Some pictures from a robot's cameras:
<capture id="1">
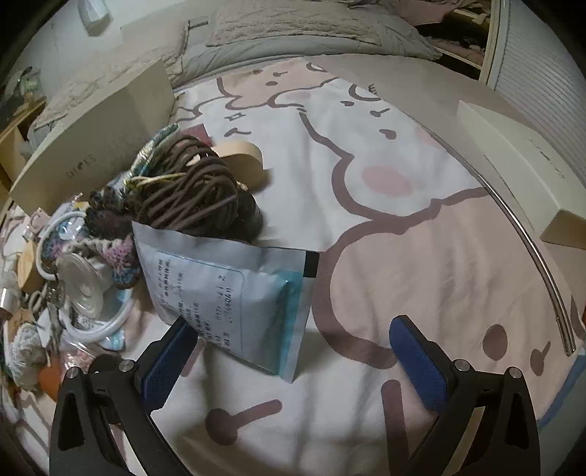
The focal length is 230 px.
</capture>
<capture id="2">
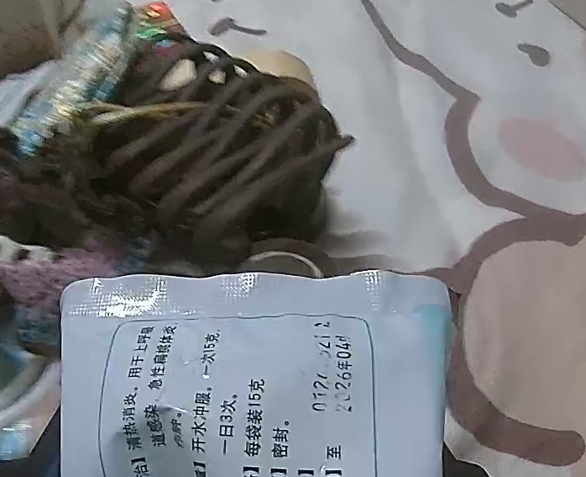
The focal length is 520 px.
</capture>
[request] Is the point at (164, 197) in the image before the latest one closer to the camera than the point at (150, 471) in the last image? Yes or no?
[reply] No
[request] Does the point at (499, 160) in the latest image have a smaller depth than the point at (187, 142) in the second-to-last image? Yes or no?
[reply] No
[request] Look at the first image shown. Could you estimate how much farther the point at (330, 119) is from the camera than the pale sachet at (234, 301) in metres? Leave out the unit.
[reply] 0.163
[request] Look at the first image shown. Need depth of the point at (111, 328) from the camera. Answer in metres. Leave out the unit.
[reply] 0.113
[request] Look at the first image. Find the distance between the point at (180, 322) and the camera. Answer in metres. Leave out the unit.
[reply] 0.096
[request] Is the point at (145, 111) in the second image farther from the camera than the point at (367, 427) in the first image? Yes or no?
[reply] Yes
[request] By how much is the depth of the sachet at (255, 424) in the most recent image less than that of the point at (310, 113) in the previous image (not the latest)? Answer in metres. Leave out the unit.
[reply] 0.178
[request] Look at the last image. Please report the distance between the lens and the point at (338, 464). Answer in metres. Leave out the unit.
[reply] 0.080
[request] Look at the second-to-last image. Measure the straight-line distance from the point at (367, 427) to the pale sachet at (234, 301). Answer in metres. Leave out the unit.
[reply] 0.089
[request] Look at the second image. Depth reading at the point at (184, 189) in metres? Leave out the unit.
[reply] 0.139
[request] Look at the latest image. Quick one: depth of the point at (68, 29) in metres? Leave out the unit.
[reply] 0.312
